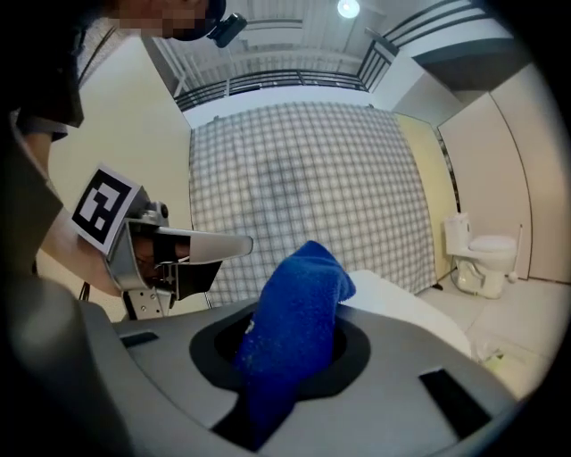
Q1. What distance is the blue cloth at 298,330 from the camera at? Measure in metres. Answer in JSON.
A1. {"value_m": 0.063}

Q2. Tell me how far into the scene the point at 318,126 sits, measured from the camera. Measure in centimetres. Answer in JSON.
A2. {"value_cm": 78.2}

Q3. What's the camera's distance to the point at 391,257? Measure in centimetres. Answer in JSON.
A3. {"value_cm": 76.8}

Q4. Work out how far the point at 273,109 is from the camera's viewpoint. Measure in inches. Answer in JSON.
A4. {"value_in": 31.4}

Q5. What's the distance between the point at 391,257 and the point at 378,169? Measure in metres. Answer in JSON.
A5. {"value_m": 0.603}

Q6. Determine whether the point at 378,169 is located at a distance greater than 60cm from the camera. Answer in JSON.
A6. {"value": true}

